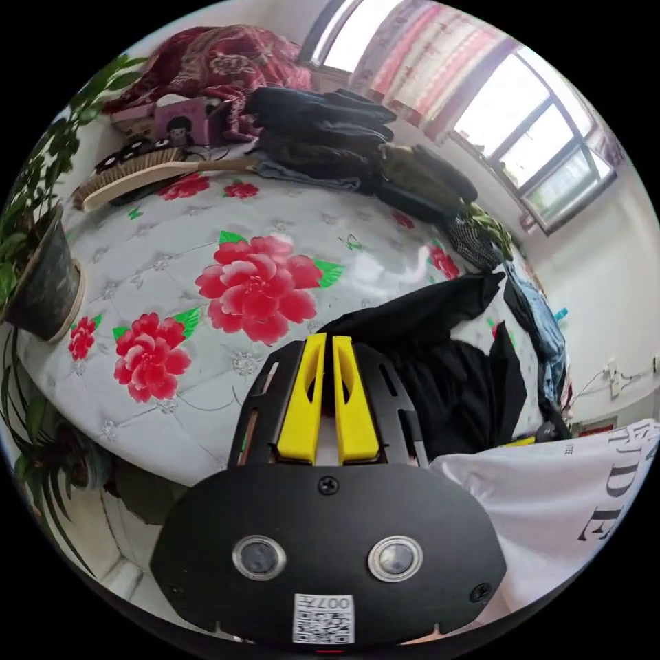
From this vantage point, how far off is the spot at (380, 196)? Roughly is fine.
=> Its depth is about 57 centimetres.
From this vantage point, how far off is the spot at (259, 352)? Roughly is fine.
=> Its depth is about 29 centimetres.
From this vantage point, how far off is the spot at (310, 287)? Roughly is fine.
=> Its depth is about 35 centimetres.
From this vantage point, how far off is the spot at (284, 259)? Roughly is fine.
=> Its depth is about 35 centimetres.
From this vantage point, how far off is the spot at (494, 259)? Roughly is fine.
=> Its depth is about 63 centimetres.
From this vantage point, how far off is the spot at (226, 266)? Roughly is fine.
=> Its depth is about 31 centimetres.
